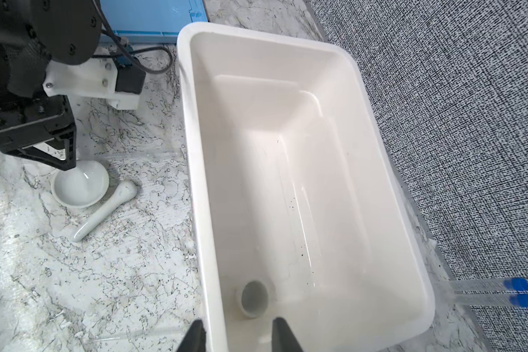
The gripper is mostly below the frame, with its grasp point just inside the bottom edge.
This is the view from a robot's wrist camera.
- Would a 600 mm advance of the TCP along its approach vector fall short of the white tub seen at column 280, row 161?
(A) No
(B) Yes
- A
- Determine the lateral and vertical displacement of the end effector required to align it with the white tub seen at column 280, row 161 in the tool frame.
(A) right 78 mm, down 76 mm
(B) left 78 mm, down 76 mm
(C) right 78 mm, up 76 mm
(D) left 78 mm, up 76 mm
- A
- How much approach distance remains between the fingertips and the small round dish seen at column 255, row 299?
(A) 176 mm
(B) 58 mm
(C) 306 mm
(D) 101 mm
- A
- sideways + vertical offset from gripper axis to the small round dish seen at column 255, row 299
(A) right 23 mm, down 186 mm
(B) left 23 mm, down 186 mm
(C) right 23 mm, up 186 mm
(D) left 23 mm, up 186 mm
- A
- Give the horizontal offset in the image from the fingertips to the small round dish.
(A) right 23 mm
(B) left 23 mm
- A
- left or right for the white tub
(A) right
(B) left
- A
